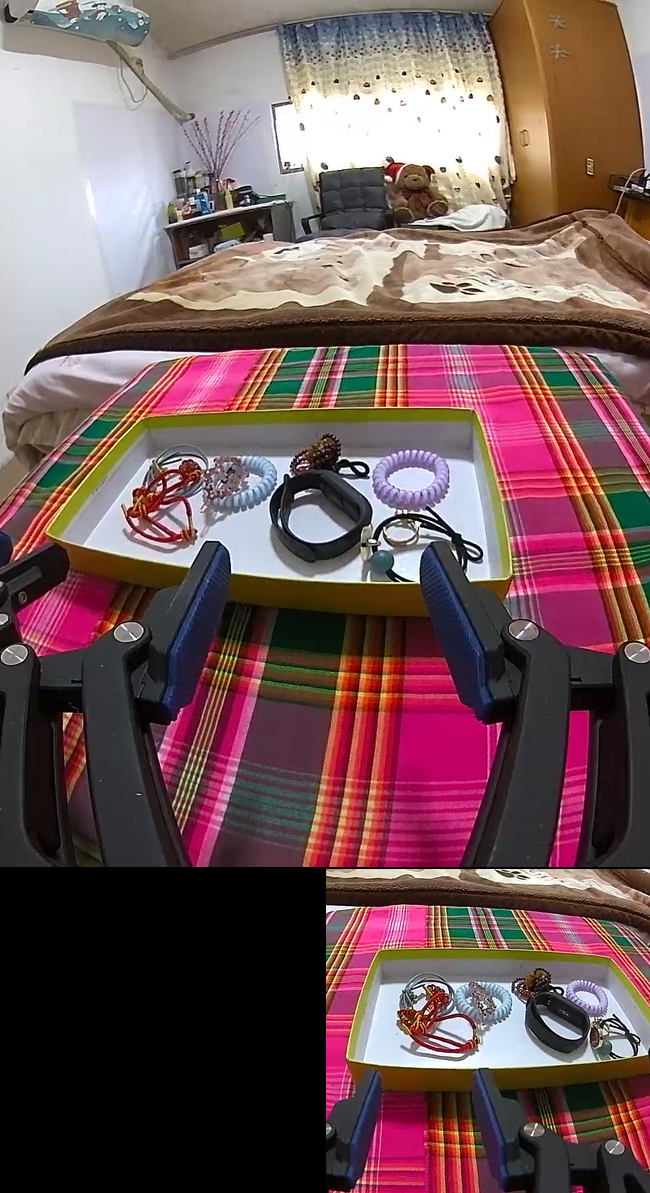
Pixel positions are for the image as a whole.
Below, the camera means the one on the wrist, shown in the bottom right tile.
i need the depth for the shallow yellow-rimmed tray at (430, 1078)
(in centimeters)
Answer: About 18.2 centimeters
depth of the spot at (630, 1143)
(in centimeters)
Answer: About 19.0 centimeters
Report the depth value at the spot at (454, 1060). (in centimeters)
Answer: About 22.0 centimeters
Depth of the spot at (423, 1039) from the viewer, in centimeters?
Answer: About 22.8 centimeters
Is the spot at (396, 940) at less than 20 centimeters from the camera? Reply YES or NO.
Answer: NO
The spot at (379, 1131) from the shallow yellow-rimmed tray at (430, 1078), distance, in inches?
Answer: About 2.0 inches
